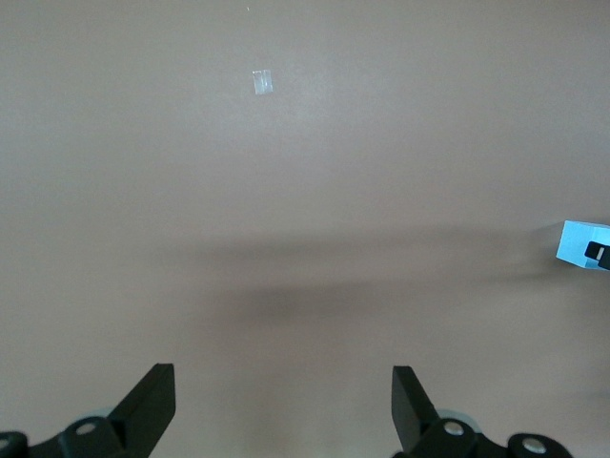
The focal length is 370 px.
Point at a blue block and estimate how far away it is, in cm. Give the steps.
Location: (579, 243)
Opposite edges: (578, 265), (589, 223)
Apparent size = √((589 - 578)² + (265 - 223)²) = 43 px
Physical size ≈ 6.2 cm
Depth = focal length · physical size / apparent size = 370 · 6.2 / 43 = 53.3 cm
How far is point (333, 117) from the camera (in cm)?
51.6
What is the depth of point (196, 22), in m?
0.484
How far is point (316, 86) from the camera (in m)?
0.506
